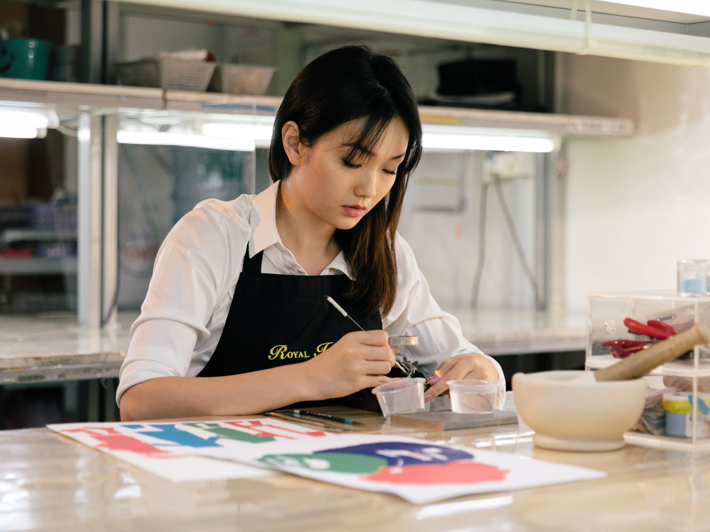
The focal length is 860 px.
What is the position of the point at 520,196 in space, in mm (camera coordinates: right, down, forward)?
(828, -348, 4283)

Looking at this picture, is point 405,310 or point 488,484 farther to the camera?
point 405,310

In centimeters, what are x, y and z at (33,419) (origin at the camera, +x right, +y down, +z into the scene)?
(-118, 56, 314)

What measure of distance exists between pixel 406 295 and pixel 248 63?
2.42m

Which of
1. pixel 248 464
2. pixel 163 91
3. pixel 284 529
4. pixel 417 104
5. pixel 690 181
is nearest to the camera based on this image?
pixel 284 529

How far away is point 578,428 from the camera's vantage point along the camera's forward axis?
41.2 inches

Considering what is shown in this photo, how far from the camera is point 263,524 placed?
2.49ft

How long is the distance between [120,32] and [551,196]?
2177mm

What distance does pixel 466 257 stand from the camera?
4295mm

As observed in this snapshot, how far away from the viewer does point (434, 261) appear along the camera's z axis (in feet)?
14.1

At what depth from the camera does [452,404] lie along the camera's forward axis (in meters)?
1.32

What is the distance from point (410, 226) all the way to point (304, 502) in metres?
3.47

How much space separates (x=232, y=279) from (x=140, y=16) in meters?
2.35

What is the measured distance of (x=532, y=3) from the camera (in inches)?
59.9

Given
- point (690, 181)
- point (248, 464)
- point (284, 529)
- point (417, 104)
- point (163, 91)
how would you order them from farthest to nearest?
point (690, 181) > point (163, 91) > point (417, 104) > point (248, 464) > point (284, 529)

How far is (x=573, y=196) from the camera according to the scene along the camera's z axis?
4.23 metres

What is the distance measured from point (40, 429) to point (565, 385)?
0.72m

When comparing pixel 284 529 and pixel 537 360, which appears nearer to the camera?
pixel 284 529

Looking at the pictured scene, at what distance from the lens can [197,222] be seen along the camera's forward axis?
164 cm

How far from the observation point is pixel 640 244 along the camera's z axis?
3891mm

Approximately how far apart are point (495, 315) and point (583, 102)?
1172 mm

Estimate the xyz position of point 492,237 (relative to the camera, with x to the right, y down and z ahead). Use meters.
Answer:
(0.69, -0.14, 4.28)

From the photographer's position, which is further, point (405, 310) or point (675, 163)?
point (675, 163)
